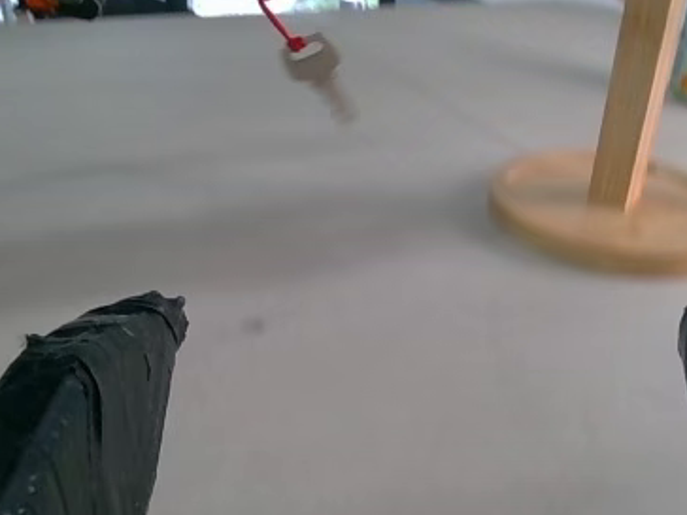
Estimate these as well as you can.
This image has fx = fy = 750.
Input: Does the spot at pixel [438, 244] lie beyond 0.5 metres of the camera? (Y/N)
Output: N
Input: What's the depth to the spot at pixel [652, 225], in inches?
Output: 14 inches from the camera.
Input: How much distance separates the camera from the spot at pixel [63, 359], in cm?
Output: About 7 centimetres from the camera.
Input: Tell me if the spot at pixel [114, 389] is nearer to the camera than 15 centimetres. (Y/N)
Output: Y
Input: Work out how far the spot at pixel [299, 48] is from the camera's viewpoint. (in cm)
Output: About 38 centimetres from the camera.
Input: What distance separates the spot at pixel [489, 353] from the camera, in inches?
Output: 11 inches.
